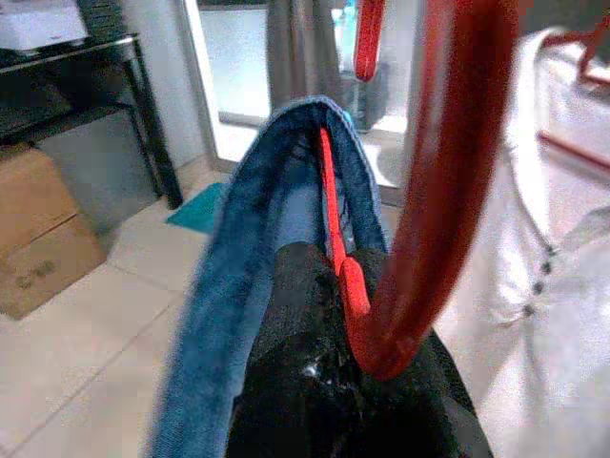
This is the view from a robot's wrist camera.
Give me the depth of the spot at x=522, y=375.
[1] 27.8 in
[2] 14.9 in
[3] 51.8 in
[4] 96.7 in
=> 2
The spot at x=554, y=89 is how far from the camera?
[1] 43.9 in
[2] 28.2 in
[3] 11.6 in
[4] 18.1 in
=> 3
is the spot at x=360, y=386 more distant from the lens than the spot at x=230, y=302
[1] Yes
[2] No
=> 2
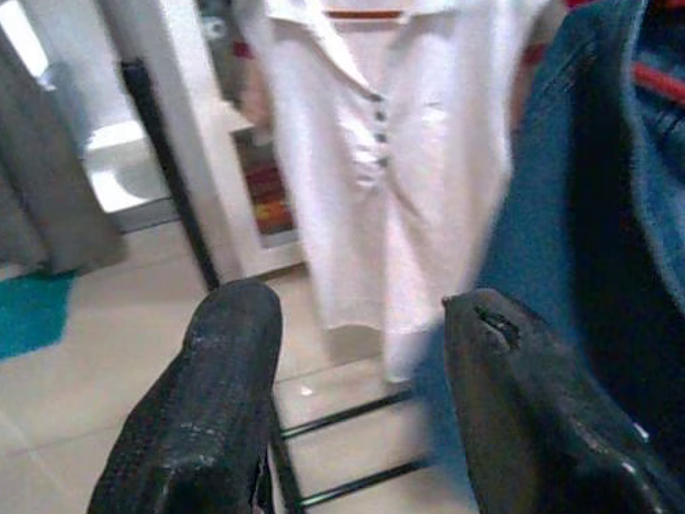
Give me the depth of the spot at x=526, y=357.
[1] 0.6 in
[2] 1.3 in
[3] 2.9 in
=> 3
The spot at x=533, y=388 is how far from the camera?
[1] 9.8 in
[2] 5.1 in
[3] 2.7 in
[4] 18.6 in
=> 3
is the spot at x=318, y=226 more distant from the lens than the spot at x=303, y=513
[1] Yes
[2] No
=> 2
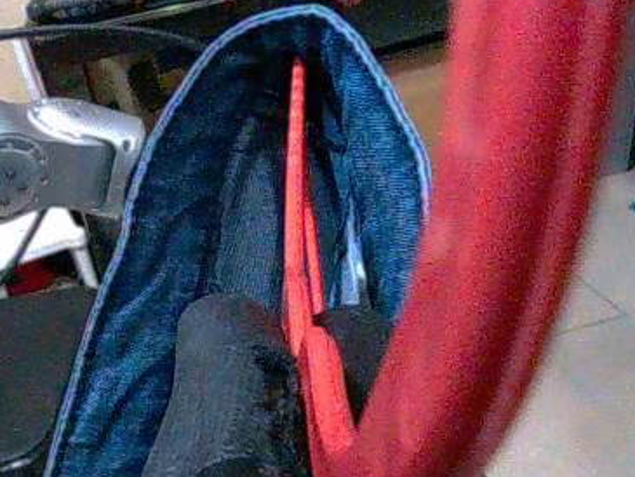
Give me the depth of the spot at x=512, y=101.
[1] 1.5 in
[2] 2.2 in
=> 2
The spot at x=73, y=11 is how far from the camera?
[1] 46.2 in
[2] 25.2 in
=> 1
is the spot at x=214, y=272 more distant from the lens than the spot at x=110, y=458
[1] No
[2] Yes
=> 2
